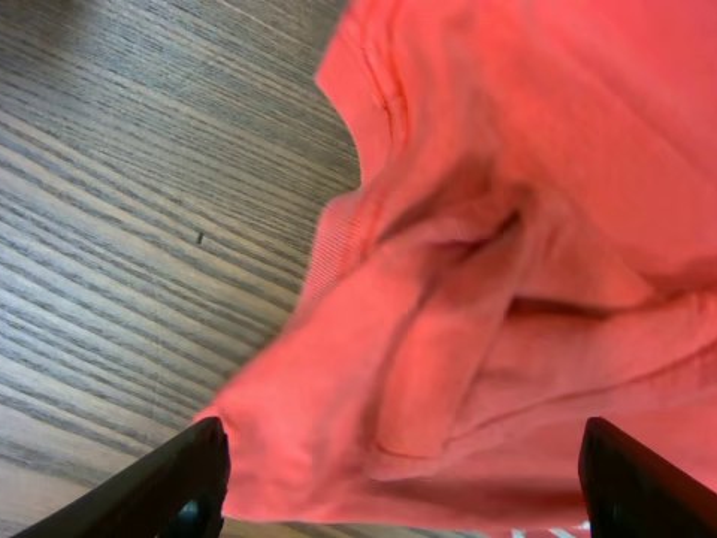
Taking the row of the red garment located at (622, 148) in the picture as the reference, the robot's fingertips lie below it.
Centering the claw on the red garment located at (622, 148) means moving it 8 centimetres to the right and 3 centimetres up.
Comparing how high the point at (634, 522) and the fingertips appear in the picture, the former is lower.
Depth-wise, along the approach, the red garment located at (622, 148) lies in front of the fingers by 11 centimetres.
